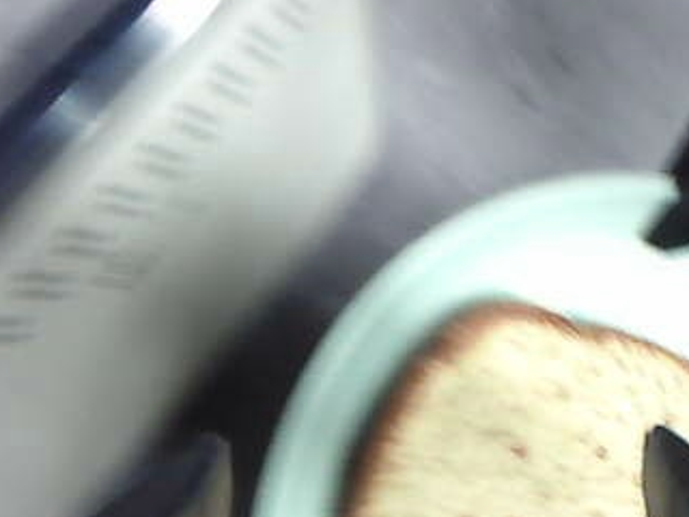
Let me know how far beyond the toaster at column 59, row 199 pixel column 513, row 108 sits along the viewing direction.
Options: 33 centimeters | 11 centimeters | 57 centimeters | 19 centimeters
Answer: 19 centimeters
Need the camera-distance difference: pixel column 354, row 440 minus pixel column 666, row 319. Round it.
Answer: -4 centimeters
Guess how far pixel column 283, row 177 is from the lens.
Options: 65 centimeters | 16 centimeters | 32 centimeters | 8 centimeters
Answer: 32 centimeters
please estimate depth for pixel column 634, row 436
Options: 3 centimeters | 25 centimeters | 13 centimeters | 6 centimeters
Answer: 25 centimeters
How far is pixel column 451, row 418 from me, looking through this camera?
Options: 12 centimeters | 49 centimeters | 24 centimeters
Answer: 24 centimeters
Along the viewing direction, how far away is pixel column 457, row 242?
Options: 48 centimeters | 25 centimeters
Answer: 25 centimeters
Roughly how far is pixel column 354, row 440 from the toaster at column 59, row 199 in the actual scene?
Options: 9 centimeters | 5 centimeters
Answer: 9 centimeters
